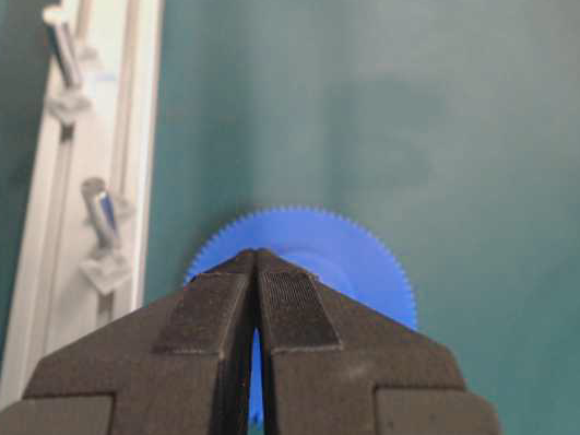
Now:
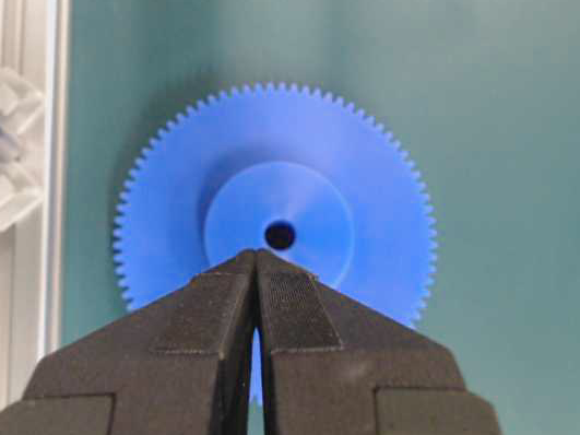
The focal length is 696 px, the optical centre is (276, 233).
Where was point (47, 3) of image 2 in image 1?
[140, 152]
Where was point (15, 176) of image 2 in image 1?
[117, 257]
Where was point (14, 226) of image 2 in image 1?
[113, 293]
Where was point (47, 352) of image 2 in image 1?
hidden
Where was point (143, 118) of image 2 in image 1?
[202, 229]
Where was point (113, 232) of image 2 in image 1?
hidden
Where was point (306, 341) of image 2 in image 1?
on the gripper
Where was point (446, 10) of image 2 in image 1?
[414, 159]
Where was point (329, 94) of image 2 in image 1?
[334, 210]
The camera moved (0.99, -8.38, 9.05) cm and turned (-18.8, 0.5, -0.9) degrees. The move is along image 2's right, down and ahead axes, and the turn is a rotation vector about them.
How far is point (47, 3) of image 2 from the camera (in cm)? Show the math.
Match in image 1: (140, 152)
Lens distortion: small
With the camera's turn undone = (140, 152) rotated by (18.8, -0.5, 0.9) degrees = (123, -101)
Shift in y = -101 - 3 = -104 px
Pixels from centre = -101 - 233 = -334 px
Depth = (focal length * move down - pixels from centre * move ahead) / shift = (696 * (-8.38) - (-334) * 9.05) / (-104) = (-5832.48 - (-3022.7)) / (-104) = -2809.78 / (-104) = 27.0 cm
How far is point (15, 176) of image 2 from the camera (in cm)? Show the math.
Match in image 1: (117, 257)
Lens distortion: small
With the camera's turn undone = (117, 257) rotated by (18.8, -0.5, 0.9) degrees = (105, 20)
Shift in y = 20 - 176 = -156 px
Pixels from centre = 20 - 233 = -213 px
Depth = (focal length * move down - pixels from centre * move ahead) / shift = (696 * (-8.38) - (-213) * 9.05) / (-156) = (-5832.48 - (-1927.65)) / (-156) = -3904.83 / (-156) = 25.0 cm
